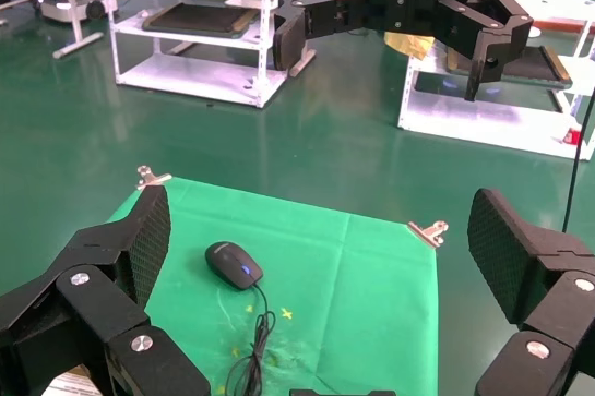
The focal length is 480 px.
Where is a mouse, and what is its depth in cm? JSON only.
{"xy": [229, 260], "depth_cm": 72.6}
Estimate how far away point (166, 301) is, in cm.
69.1
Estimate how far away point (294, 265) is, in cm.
77.1
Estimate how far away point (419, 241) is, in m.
0.838
